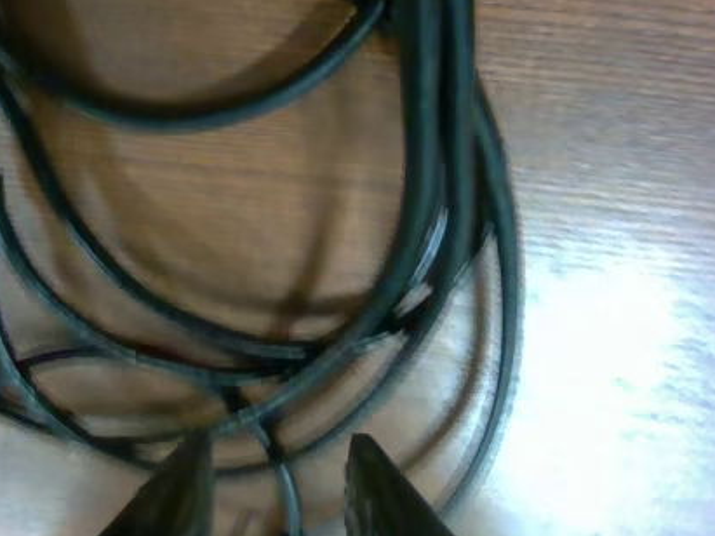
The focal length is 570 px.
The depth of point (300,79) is 137 millimetres.
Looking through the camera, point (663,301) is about 172 millimetres away.
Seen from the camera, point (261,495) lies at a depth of 204 millimetres.
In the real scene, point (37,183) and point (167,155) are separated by 40 millimetres, point to point.
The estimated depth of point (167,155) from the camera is 149 millimetres.
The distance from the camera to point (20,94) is 139 millimetres.
